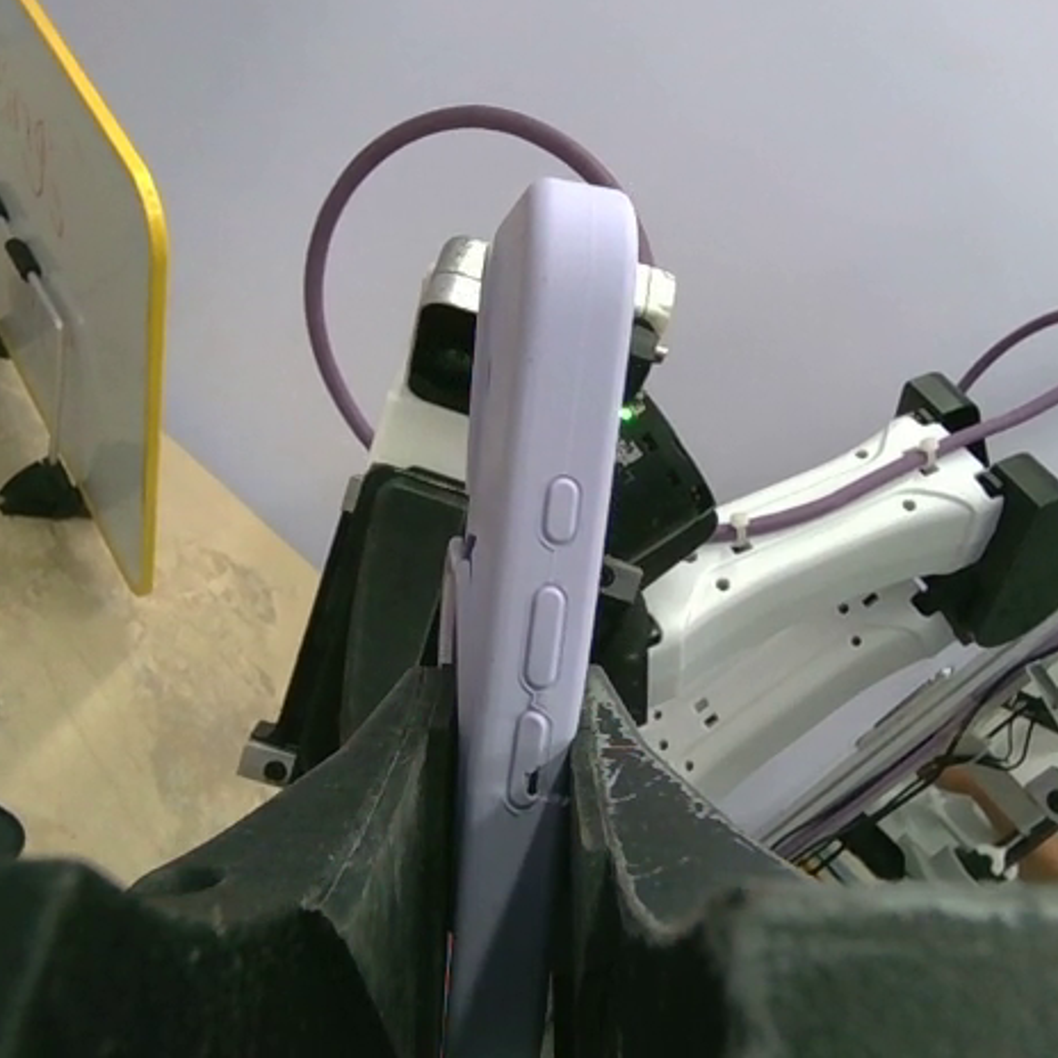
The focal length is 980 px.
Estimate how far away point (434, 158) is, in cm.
72.6
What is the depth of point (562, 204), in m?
0.10
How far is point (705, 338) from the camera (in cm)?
75.8
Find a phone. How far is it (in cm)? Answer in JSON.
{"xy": [559, 277], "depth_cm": 10.1}
